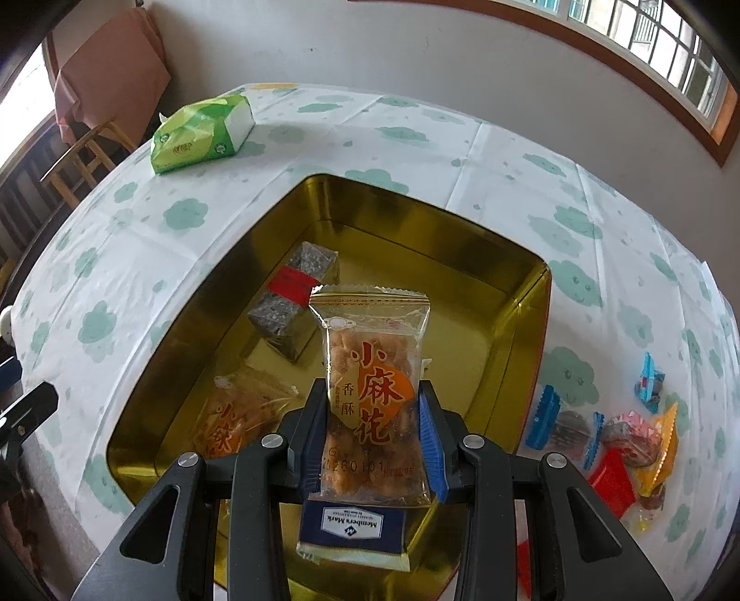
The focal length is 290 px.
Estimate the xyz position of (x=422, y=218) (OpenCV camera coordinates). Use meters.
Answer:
(0.034, -0.062, 0.177)

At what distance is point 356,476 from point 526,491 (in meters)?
0.063

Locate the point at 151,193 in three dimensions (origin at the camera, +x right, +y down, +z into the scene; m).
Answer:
(-0.279, -0.153, 0.260)

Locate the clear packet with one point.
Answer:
(375, 393)

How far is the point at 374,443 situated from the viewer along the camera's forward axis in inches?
3.98

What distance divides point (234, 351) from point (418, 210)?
15.0 cm

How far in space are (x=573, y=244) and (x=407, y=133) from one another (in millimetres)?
237

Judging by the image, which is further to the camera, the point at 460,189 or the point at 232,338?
the point at 460,189

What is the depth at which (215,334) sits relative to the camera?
16.2 cm

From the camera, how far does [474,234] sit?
0.165 meters

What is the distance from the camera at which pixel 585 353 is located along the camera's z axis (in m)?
0.175

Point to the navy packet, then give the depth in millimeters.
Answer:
[354,532], 109 millimeters

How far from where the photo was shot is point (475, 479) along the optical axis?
0.201 ft

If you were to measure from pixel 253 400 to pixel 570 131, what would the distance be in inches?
45.49

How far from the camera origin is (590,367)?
16.9 cm

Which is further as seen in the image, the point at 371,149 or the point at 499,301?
the point at 371,149

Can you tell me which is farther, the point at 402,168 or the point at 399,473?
the point at 402,168

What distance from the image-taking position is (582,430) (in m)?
0.131

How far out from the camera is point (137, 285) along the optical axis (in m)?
0.195
